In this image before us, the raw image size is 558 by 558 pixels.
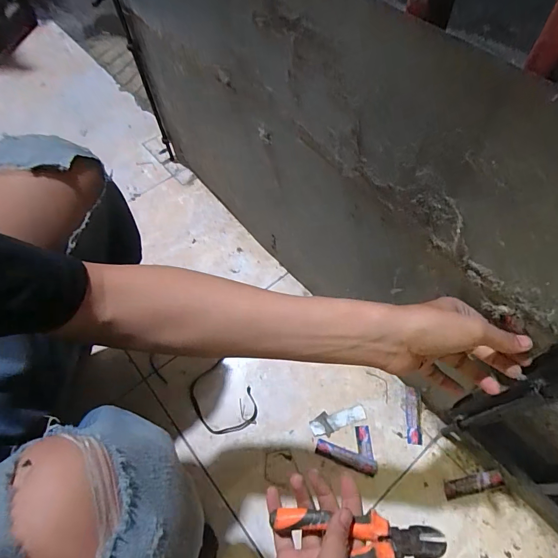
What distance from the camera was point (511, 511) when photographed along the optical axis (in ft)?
1.849

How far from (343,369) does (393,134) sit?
0.447 m

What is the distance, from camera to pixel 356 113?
357 mm

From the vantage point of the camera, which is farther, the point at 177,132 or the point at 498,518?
the point at 177,132

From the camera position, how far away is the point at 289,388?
26.03 inches

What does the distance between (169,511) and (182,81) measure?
1.967 ft

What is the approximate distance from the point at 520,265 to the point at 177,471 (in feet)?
1.003

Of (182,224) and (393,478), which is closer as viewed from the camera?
(393,478)

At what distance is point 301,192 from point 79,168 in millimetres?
291

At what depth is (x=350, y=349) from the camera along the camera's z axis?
0.329 metres

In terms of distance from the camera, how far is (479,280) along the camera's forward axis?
0.354 m

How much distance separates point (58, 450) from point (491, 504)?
0.628 metres

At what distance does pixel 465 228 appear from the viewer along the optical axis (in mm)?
332

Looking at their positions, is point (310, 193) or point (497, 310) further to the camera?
point (310, 193)

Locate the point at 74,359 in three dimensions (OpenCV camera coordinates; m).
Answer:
(-0.274, 0.108, 0.500)

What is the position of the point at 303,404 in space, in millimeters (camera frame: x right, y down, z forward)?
(43, 218, 649)

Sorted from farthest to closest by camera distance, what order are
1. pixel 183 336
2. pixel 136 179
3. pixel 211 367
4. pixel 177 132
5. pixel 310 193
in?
pixel 136 179, pixel 177 132, pixel 211 367, pixel 310 193, pixel 183 336

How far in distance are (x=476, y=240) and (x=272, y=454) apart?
46.8cm

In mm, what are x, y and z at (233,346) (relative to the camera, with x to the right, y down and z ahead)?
(-41, 61, 339)

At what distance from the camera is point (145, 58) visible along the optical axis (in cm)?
70.5

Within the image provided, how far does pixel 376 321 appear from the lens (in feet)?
1.054

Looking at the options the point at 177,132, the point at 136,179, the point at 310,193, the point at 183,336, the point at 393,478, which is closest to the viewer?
the point at 183,336

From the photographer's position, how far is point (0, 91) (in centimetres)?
109.1
